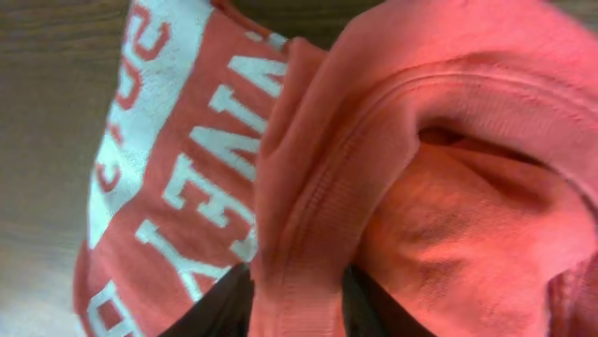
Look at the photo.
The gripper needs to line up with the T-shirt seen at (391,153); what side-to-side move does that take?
right by 0.026 m
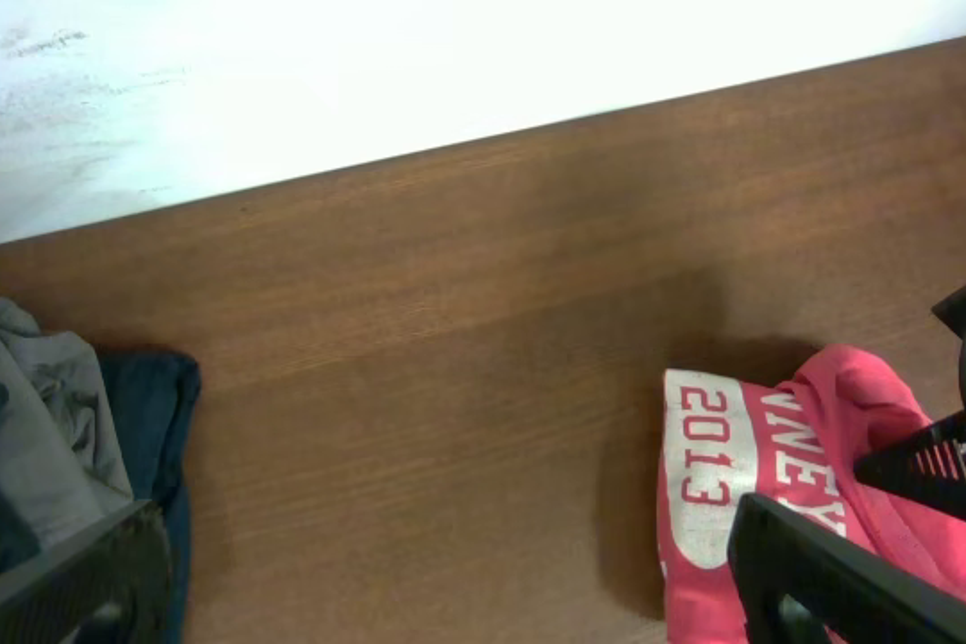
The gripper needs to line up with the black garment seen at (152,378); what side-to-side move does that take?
left by 0.193 m
